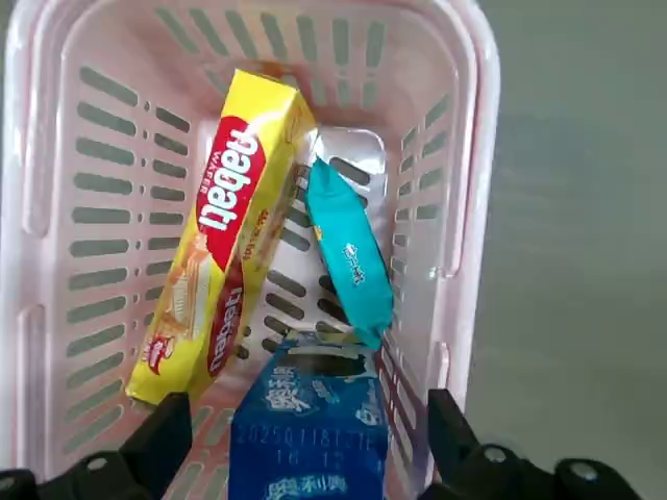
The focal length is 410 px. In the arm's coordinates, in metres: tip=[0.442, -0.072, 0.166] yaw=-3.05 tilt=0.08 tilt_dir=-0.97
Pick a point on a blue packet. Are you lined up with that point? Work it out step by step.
Blue packet: at (307, 431)
Where the gripper would land: (333, 311)
Gap right in the picture ≈ 0.000 m
Gap up in the picture ≈ -0.010 m
Picture right, in the arm's axes = (cos(yaw), sin(yaw)) = (cos(-3.05), sin(-3.05)) = (-0.996, -0.091)
Picture up, in the arm's axes = (-sin(yaw), cos(yaw)) = (0.091, -0.996)
Move = gap right × picture right + gap up × picture up = 0.000 × (-0.996, -0.091) + (-0.010) × (0.091, -0.996) = (-0.001, 0.010) m
New position = tip + move = (0.442, -0.072) + (-0.001, 0.010) = (0.441, -0.062) m
Distance to move = √((-0.001)² + 0.010²) = 0.010 m
Lined up (within 0.02 m)? 0.010 < 0.02, so yes
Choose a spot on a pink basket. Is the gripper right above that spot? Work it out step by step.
Pink basket: at (474, 156)
Where the gripper would land: (333, 311)
Gap right in the picture ≈ 0.065 m
Gap up in the picture ≈ 0.090 m
Picture right, in the arm's axes = (cos(yaw), sin(yaw)) = (cos(-3.05), sin(-3.05)) = (-0.996, -0.091)
Picture up, in the arm's axes = (-sin(yaw), cos(yaw)) = (0.091, -0.996)
Move = gap right × picture right + gap up × picture up = 0.065 × (-0.996, -0.091) + 0.090 × (0.091, -0.996) = (-0.057, -0.096) m
New position = tip + move = (0.442, -0.072) + (-0.057, -0.096) = (0.385, -0.168) m
Distance to move = √((-0.057)² + (-0.096)²) = 0.112 m
Lined up (within 0.02 m)? 0.112 ≥ 0.02, so no
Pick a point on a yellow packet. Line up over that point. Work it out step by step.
Yellow packet: at (224, 234)
Where the gripper would land: (333, 311)
Gap right in the picture ≈ -0.055 m
Gap up in the picture ≈ 0.061 m
Picture right, in the arm's axes = (cos(yaw), sin(yaw)) = (cos(-3.05), sin(-3.05)) = (-0.996, -0.091)
Picture up, in the arm's axes = (-sin(yaw), cos(yaw)) = (0.091, -0.996)
Move = gap right × picture right + gap up × picture up = -0.055 × (-0.996, -0.091) + 0.061 × (0.091, -0.996) = (0.060, -0.056) m
New position = tip + move = (0.442, -0.072) + (0.060, -0.056) = (0.502, -0.128) m
Distance to move = √(0.060² + (-0.056)²) = 0.082 m
Lined up before the move (within 0.02 m)? 0.082 ≥ 0.02, so no
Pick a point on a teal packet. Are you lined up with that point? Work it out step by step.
Teal packet: at (349, 255)
Where the gripper would land: (333, 311)
Gap right in the picture ≈ 0.014 m
Gap up in the picture ≈ 0.046 m
Picture right, in the arm's axes = (cos(yaw), sin(yaw)) = (cos(-3.05), sin(-3.05)) = (-0.996, -0.091)
Picture up, in the arm's axes = (-sin(yaw), cos(yaw)) = (0.091, -0.996)
Move = gap right × picture right + gap up × picture up = 0.014 × (-0.996, -0.091) + 0.046 × (0.091, -0.996) = (-0.010, -0.047) m
New position = tip + move = (0.442, -0.072) + (-0.010, -0.047) = (0.432, -0.119) m
Distance to move = √((-0.010)² + (-0.047)²) = 0.048 m
Lined up (within 0.02 m)? 0.048 ≥ 0.02, so no
